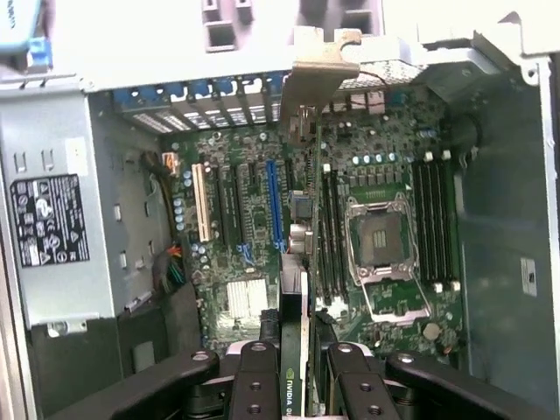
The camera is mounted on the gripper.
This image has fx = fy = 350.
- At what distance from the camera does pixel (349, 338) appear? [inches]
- around 15.7 in
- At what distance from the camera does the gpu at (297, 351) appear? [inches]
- around 5.1 in
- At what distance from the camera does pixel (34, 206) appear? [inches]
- around 9.7 in
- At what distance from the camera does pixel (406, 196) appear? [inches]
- around 15.5 in
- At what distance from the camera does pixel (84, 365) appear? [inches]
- around 9.9 in
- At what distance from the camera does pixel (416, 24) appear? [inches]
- around 16.0 in
